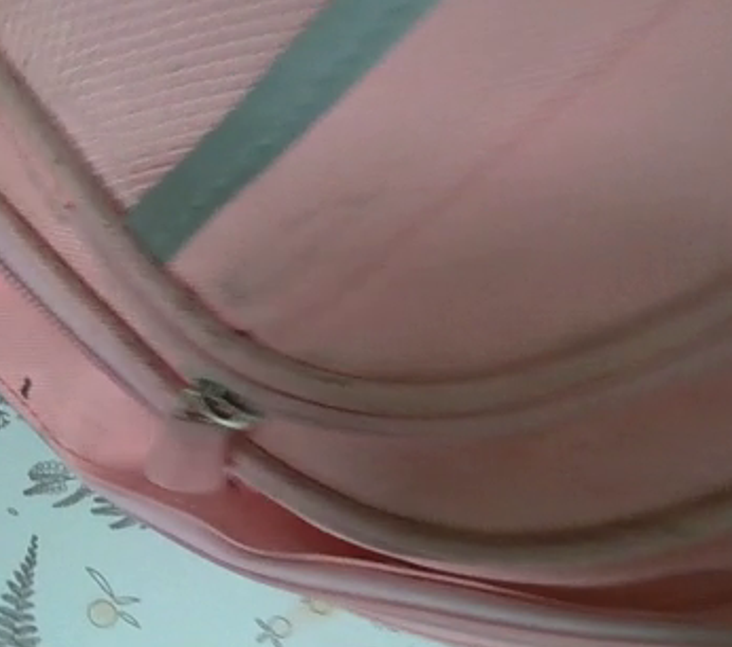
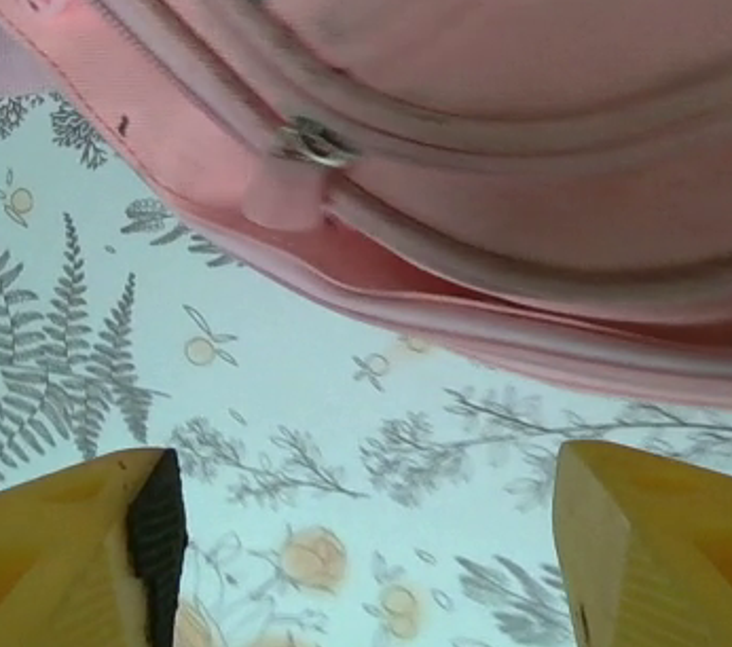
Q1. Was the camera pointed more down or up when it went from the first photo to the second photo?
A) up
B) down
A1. B

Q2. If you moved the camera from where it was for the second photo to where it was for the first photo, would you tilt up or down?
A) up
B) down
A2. A

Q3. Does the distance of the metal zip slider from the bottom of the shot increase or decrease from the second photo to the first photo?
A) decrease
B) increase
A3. A

